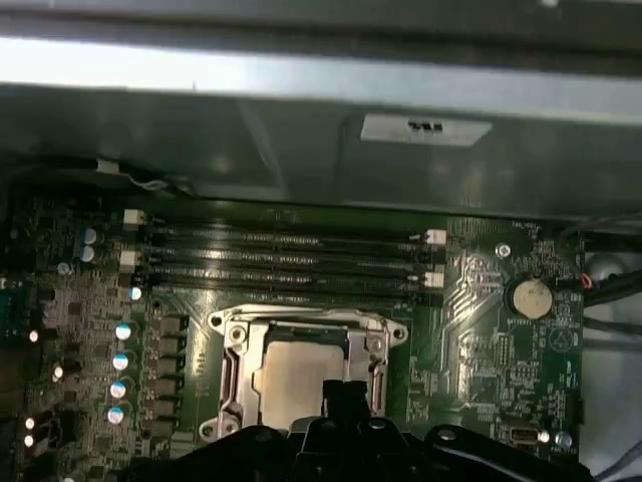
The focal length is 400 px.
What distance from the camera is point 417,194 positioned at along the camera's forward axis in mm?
170

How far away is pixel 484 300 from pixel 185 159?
0.16 m

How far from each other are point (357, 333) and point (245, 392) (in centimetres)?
6.3

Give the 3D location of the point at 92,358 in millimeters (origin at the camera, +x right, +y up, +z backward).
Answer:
(-116, -59, -204)

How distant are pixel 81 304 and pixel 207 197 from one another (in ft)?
0.28

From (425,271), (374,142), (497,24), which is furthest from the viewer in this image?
(425,271)

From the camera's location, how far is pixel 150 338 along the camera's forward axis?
204 millimetres

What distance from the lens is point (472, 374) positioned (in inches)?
8.00

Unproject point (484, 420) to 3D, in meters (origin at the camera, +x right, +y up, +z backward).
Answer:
(0.085, -0.089, -0.202)

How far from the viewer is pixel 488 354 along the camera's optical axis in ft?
0.67

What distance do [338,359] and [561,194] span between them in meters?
0.12

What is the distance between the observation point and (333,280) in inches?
8.06

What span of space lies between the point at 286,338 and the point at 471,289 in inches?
3.89

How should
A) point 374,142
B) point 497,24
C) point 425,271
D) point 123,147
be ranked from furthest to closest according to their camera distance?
1. point 425,271
2. point 123,147
3. point 374,142
4. point 497,24

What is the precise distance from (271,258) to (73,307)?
10.6 centimetres

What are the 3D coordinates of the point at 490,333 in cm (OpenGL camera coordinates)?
(8.8, -4.6, -20.4)

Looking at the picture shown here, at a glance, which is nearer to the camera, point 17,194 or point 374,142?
point 374,142

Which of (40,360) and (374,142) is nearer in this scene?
(374,142)

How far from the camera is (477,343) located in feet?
0.67

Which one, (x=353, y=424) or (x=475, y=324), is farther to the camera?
(x=475, y=324)

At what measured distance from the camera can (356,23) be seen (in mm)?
62

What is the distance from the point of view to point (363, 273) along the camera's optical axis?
0.20m

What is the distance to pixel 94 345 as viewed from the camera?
8.03 inches
